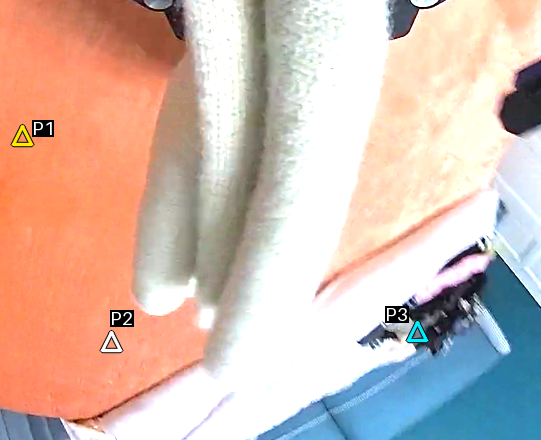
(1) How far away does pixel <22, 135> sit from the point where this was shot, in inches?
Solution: 13.0
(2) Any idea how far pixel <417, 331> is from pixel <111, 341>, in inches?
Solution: 42.4
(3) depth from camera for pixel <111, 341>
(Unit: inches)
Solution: 30.7
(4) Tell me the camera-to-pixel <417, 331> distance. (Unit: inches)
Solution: 53.3
